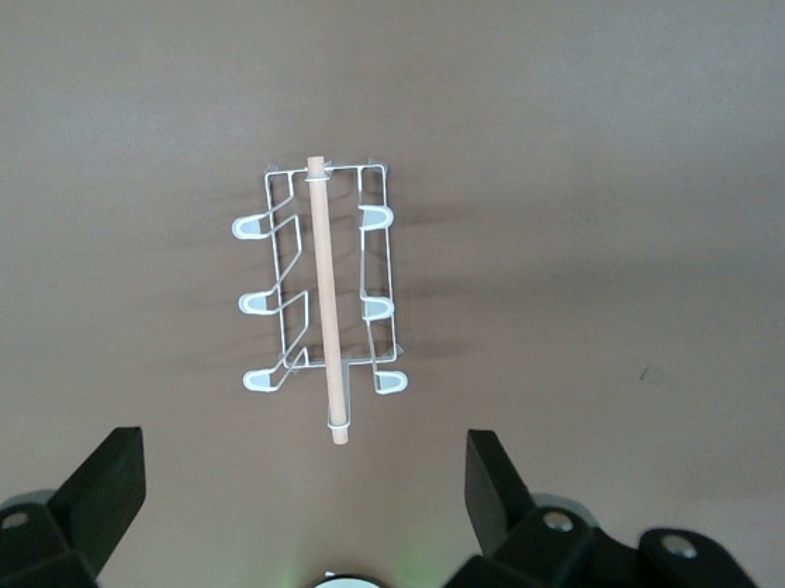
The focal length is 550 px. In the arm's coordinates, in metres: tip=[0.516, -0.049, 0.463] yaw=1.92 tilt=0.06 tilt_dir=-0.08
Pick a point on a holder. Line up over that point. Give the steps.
Holder: pixel (321, 286)
Going straight down, the gripper lands at: (336, 281)
Error right in the image ≈ -0.012 m
Error up in the image ≈ -0.004 m
Image right, in the arm's axes = (cos(yaw), sin(yaw)) = (cos(1.92), sin(1.92)) = (-0.342, 0.940)
Image up, in the arm's axes = (-sin(yaw), cos(yaw)) = (-0.940, -0.342)
Move = error right × image right + error up × image up = -0.012 × (-0.342, 0.940) + (-0.004) × (-0.940, -0.342) = (0.008, -0.010) m
Goal = tip + move = (0.516, -0.049) + (0.008, -0.010) = (0.524, -0.059) m
Distance to move = √(0.008² + (-0.010)²) = 0.013 m
Lined up before the move (within 0.02 m)? 0.013 < 0.02, so yes
